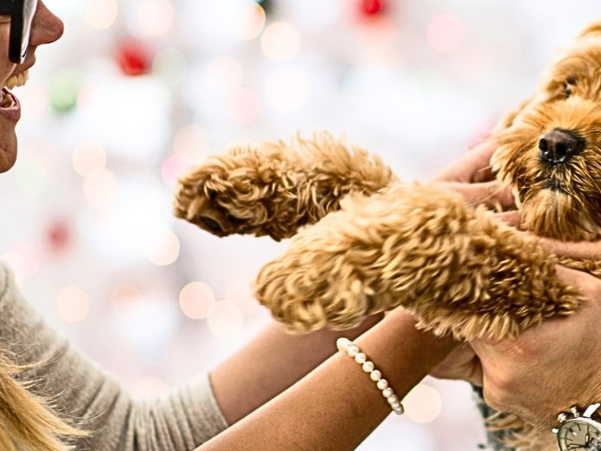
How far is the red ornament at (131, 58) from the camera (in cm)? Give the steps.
Endpoints: (133, 39), (133, 77)
True size ≈ 12.8 cm
Size in the image = 77 - 39 = 38 px
Focal length ≈ 1210 px
Distance from the camera = focal length × true size / size in the image = 1210 × 12.8 / 38 = 407.6 cm
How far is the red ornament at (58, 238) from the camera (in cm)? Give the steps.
Endpoints: (58, 219), (58, 252)
True size ≈ 11.4 cm
Size in the image = 252 - 219 = 33 px
Distance from the camera = focal length × true size / size in the image = 1210 × 11.4 / 33 = 418.0 cm
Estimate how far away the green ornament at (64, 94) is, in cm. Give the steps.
Endpoints: (63, 72), (63, 116)
True size ≈ 14.7 cm
Size in the image = 116 - 72 = 44 px
Distance from the camera = focal length × true size / size in the image = 1210 × 14.7 / 44 = 404.2 cm
